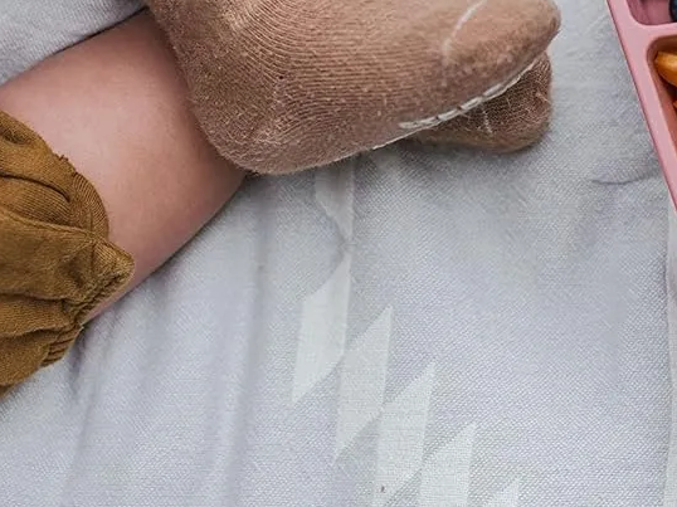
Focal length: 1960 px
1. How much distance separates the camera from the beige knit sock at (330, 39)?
46.5 centimetres
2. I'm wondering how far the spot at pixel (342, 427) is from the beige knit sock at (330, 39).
11.5 centimetres
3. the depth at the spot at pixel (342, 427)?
52.1 centimetres
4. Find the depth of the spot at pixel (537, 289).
52.6 centimetres
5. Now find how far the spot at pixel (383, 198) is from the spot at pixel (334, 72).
7.6 centimetres
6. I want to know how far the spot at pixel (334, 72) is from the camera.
46.5 centimetres
